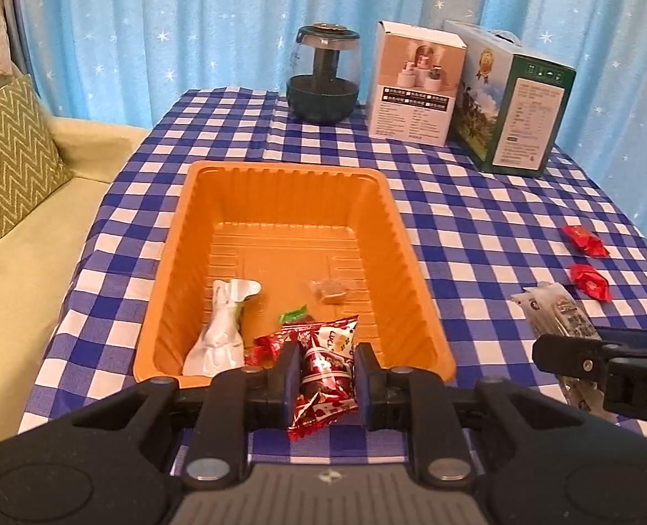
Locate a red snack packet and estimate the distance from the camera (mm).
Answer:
(321, 371), 139 mm

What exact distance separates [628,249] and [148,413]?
26.57 inches

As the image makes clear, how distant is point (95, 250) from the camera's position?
1.292 ft

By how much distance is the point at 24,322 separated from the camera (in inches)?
27.36

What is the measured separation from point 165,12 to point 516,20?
850mm

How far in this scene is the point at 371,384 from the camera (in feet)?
0.338

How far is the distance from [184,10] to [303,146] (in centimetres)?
61.1

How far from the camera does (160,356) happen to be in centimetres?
26.2

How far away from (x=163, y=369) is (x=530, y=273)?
1.345 ft

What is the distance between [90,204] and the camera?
988 mm

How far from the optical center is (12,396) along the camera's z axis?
1.966 ft

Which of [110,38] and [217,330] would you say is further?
[110,38]

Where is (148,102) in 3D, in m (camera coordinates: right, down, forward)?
(-0.516, -0.465, 1.070)

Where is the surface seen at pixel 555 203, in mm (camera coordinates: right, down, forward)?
(362, -91, 568)

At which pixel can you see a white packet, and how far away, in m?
[222,333], 0.313 m

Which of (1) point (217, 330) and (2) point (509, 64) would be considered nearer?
(1) point (217, 330)

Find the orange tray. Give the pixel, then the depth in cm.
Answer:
(412,256), 35.6 cm

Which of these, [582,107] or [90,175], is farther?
[90,175]

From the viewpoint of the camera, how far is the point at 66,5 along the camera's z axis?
0.892 meters

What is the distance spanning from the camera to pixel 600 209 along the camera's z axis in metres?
0.581
